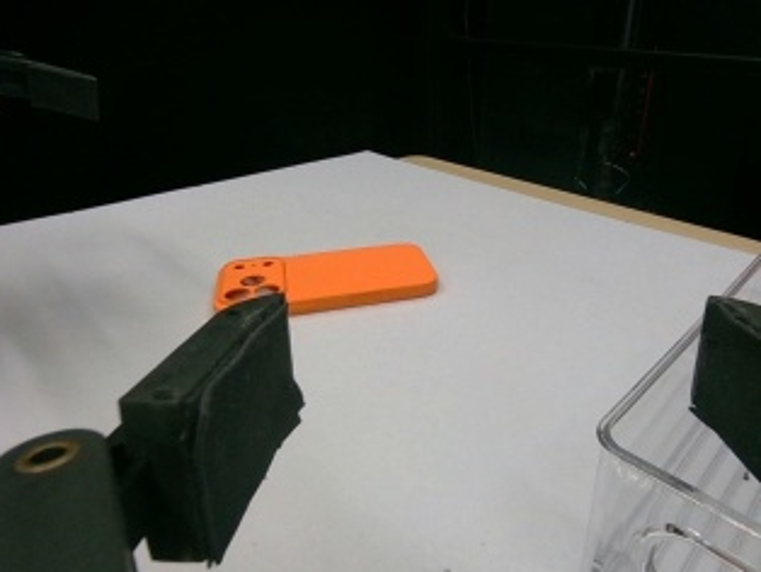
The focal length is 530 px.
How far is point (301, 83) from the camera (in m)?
1.149
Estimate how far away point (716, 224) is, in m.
1.695
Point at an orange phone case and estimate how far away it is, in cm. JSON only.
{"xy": [350, 277], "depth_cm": 37.2}
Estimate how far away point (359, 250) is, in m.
0.414
